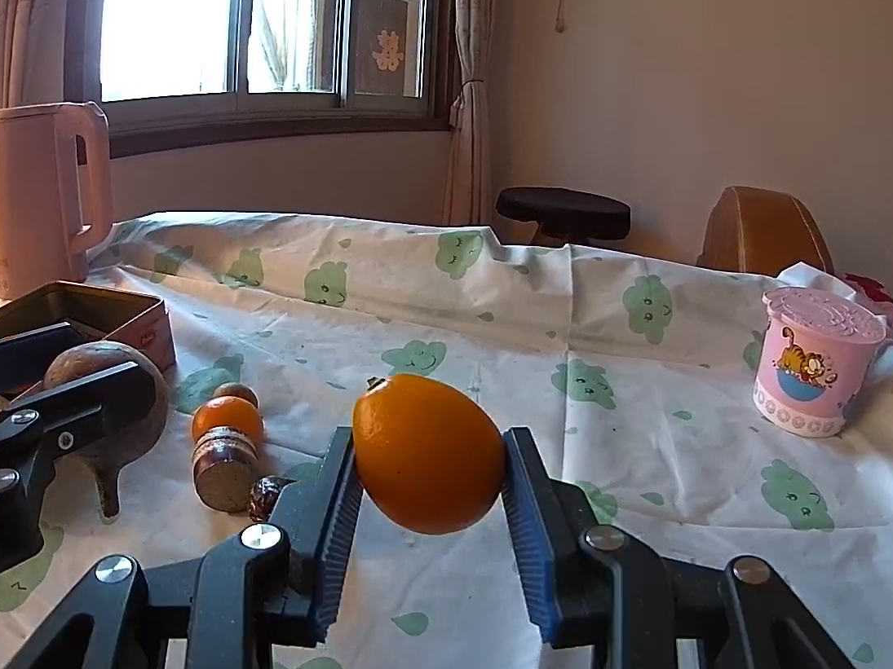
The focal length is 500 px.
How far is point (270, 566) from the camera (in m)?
0.071
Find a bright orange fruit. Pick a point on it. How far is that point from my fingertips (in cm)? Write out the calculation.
Where the fingertips would meet: at (431, 449), depth ~ 12.9 cm
Bright orange fruit: at (428, 454), depth ~ 10.1 cm
Ahead = object depth - fingertip depth = 10.1 - 12.9 = -2.8 cm
Right of the fingertips ~ -0.1 cm
Down from the fingertips ~ -0.7 cm
Straight-line distance = sqrt(ahead**2 + right**2 + down**2) = sqrt((-2.8)**2 + (-0.1)**2 + (-0.7)**2) = 2.9 cm
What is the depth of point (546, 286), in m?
0.415
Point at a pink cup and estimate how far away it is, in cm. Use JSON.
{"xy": [822, 343], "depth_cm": 25.1}
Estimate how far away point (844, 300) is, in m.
0.295
